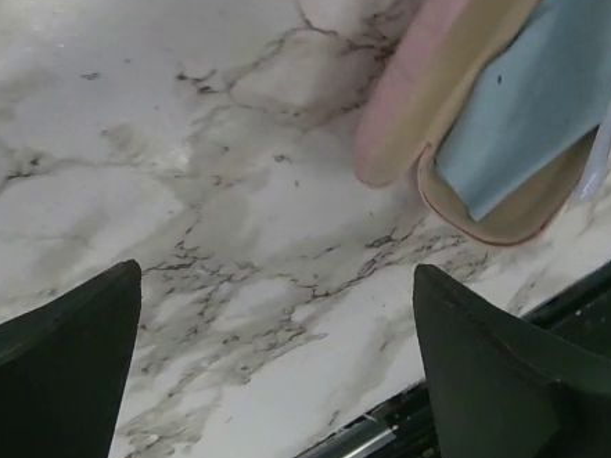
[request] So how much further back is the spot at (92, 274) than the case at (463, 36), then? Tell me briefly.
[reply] Roughly 5.6 cm farther from the camera.
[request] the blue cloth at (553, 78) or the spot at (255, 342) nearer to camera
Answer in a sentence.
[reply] The blue cloth at (553, 78) is closer to the camera.
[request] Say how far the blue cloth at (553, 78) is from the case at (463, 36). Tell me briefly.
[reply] Estimated: 5.9 cm.
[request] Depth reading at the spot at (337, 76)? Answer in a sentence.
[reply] It's roughly 22.3 cm from the lens.
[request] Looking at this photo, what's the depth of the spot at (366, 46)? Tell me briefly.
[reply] About 22.0 cm.
